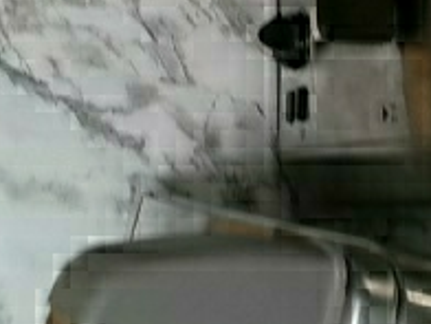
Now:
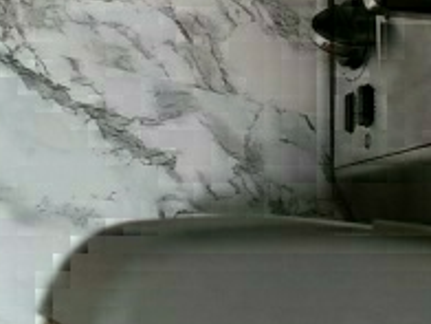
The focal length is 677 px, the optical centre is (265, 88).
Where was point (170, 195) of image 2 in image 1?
[140, 172]
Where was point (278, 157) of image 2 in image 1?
[232, 140]
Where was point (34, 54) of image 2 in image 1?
[18, 54]
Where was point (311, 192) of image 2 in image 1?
[259, 169]
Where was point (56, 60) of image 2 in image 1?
[37, 60]
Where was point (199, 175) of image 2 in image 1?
[164, 155]
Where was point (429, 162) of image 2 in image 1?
[345, 158]
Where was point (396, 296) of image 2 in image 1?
[276, 290]
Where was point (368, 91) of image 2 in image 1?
[303, 94]
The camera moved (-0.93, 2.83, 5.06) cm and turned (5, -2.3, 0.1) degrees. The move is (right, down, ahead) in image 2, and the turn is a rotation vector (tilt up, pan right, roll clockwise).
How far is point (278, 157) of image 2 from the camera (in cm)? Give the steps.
Match in image 1: (232, 140)
Lens distortion: small
Without the rotation = (232, 140) rotated by (-5, 2.3, -0.1) degrees = (259, 200)
Parallax in y = 200 - 157 = 43 px
Pixels from centre = 200 - 88 = 112 px
Depth = (focal length · move down - pixels from centre · move ahead) / parallax = (677 · 2.83 - 112 · 5.06) / 43 = (1915.91 - 566.72) / 43 = 1349.19 / 43 = 31.4 cm
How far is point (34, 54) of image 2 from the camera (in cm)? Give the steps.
Match in image 1: (18, 54)
Lens distortion: small
Without the rotation = (18, 54) rotated by (-5, 2.3, -0.1) degrees = (48, 114)
Parallax in y = 114 - 54 = 60 px
Pixels from centre = 114 - 88 = 26 px
Depth = (focal length · move down - pixels from centre · move ahead) / parallax = (677 · 2.83 - 26 · 5.06) / 60 = (1915.91 - 131.56) / 60 = 1784.35 / 60 = 29.7 cm
